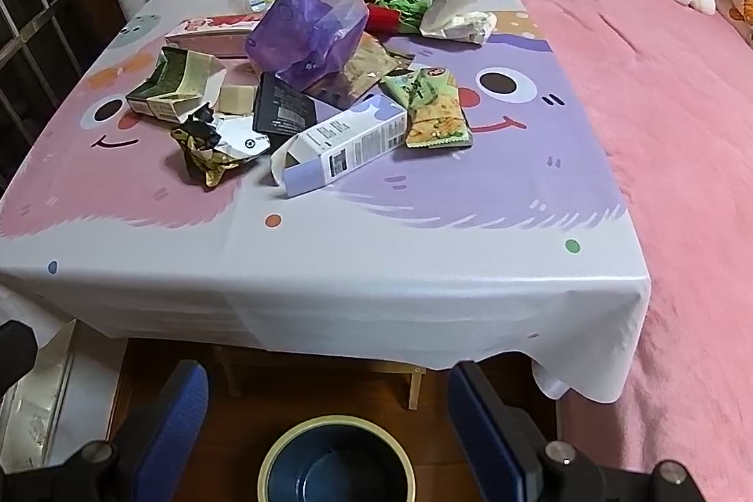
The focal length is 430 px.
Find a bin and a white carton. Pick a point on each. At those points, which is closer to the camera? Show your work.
Bin: at (334, 489), depth ≈ 77.4 cm
White carton: at (347, 150), depth ≈ 32.5 cm
Depths: 32.5 < 77.4
Answer: white carton
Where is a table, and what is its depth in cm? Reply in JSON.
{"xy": [394, 277], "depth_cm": 29.1}
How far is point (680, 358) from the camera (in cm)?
34.3
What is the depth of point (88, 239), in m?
0.347
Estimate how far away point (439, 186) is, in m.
0.328
